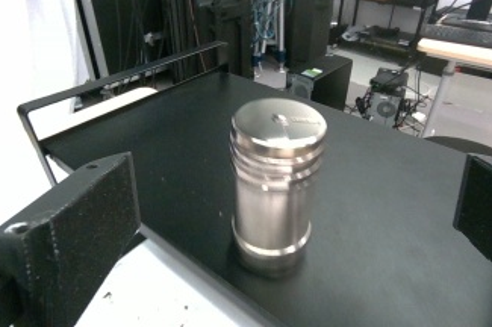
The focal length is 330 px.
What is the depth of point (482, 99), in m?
1.43
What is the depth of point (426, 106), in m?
2.10
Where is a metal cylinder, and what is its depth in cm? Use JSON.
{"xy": [279, 183], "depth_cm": 13.6}
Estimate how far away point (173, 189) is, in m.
0.22
